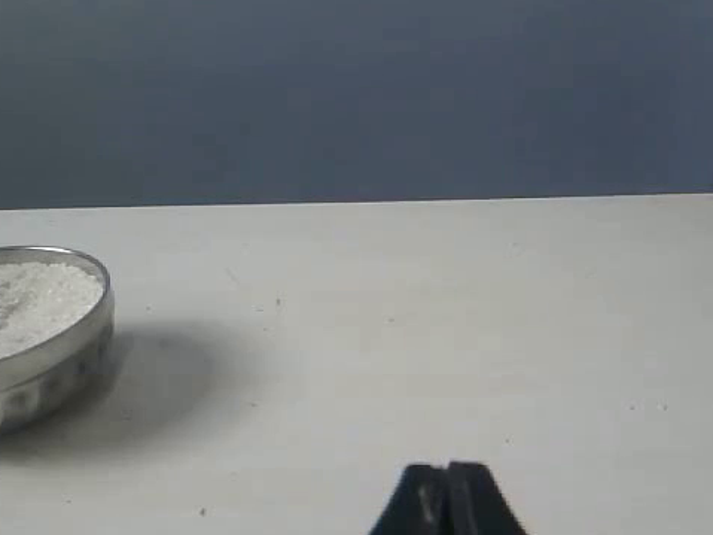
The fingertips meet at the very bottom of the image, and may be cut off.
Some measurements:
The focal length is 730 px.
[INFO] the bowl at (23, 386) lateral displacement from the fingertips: Left by 0.21 m
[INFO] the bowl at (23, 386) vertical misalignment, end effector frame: Down by 0.09 m
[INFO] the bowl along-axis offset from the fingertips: 0.23 m
